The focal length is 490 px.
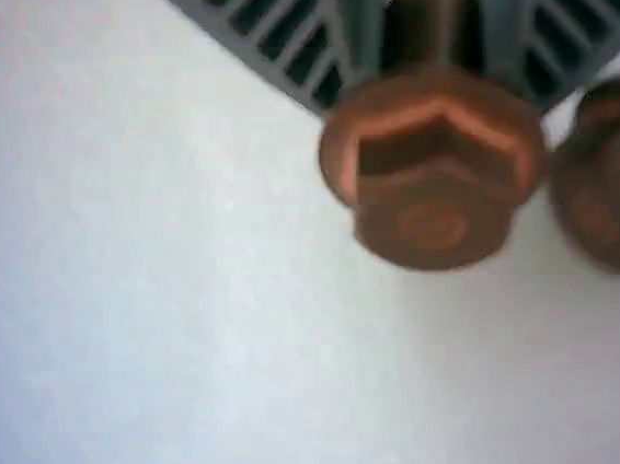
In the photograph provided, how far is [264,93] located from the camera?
14.4 centimetres

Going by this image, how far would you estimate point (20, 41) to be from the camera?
0.137 meters

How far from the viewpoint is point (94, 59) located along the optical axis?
0.140m

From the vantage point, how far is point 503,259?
0.168m

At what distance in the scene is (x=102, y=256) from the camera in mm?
168

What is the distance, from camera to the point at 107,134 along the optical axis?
14.9 cm

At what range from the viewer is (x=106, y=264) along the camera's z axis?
169mm

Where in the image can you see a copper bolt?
(432, 171)

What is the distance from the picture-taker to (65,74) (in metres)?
0.142
